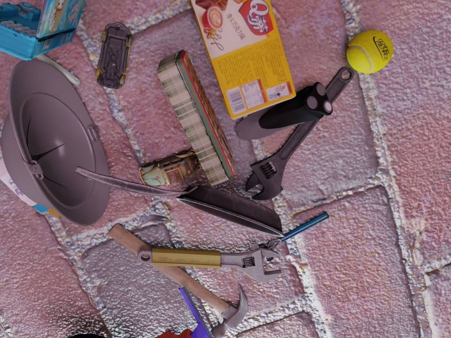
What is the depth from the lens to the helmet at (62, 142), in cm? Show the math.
Opposite edges: (24, 60), (78, 225)
Physical size across the line of sight ≈ 27.8 cm
Size in the image = √((78 - 24)² + (225 - 60)²) = 174 px
Focal length ≈ 430 px
Distance from the camera = focal length × physical size / size in the image = 430 × 27.8 / 174 = 68.7 cm
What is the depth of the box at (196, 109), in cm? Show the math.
Opposite edges: (168, 56), (226, 180)
Physical size across the line of sight ≈ 21.6 cm
Size in the image = √((226 - 168)² + (180 - 56)²) = 137 px
Distance from the camera = focal length × physical size / size in the image = 430 × 21.6 / 137 = 67.8 cm
